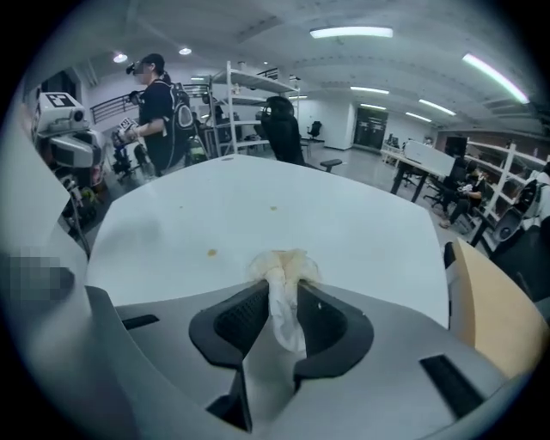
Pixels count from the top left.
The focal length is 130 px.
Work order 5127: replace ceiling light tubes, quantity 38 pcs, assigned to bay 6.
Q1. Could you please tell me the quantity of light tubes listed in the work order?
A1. 38 pcs

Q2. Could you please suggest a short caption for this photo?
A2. Gripper holding a crumpled tissue

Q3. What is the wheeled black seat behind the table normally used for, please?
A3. Sitting at a desk

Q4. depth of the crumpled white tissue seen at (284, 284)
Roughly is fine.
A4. 101mm

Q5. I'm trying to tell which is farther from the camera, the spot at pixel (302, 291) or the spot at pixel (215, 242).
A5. the spot at pixel (215, 242)

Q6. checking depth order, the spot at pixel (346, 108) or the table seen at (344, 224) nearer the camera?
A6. the table seen at (344, 224)

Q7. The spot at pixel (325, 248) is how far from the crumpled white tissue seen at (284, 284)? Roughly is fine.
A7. 71mm

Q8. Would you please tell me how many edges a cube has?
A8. 12 edges

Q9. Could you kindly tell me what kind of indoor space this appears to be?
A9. A workshop or lab-like office

